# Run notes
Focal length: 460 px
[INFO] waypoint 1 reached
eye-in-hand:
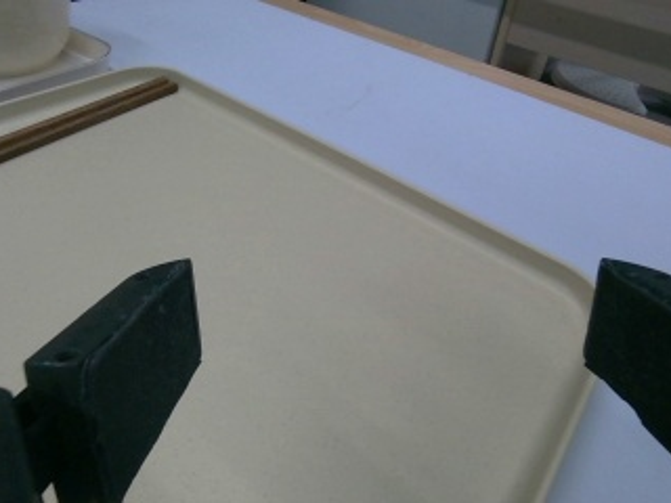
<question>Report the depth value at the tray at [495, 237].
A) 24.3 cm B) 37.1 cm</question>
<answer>A</answer>
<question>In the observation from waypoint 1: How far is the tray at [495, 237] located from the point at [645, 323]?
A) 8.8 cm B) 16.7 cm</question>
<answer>B</answer>
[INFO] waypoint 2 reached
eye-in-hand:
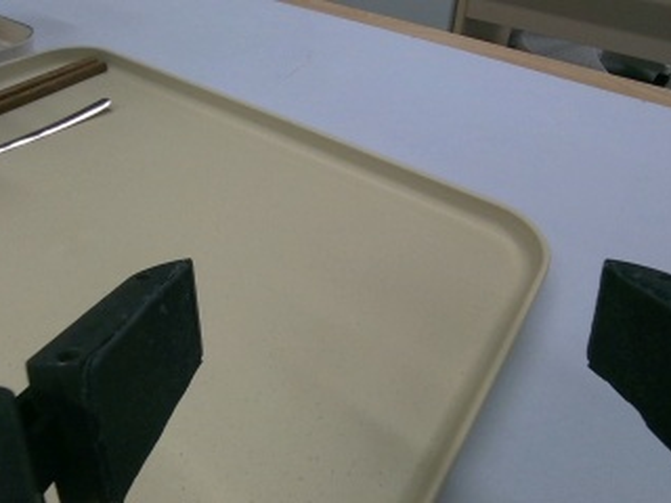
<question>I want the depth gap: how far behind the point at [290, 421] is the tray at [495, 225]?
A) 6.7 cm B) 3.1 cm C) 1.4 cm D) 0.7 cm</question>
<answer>A</answer>
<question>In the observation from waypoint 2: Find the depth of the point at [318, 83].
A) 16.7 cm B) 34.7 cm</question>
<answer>B</answer>
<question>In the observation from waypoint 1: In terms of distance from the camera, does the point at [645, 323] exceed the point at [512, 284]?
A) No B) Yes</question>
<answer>A</answer>
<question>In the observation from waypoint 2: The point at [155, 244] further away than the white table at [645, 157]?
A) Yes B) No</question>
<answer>B</answer>
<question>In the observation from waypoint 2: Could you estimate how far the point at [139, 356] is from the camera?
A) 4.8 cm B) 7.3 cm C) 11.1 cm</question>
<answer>B</answer>
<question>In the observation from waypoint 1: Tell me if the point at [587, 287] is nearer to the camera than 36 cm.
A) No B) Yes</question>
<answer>B</answer>
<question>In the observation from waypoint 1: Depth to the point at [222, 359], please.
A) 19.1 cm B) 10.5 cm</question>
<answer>A</answer>
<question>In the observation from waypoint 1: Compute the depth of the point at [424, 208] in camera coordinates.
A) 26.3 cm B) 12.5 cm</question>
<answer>A</answer>
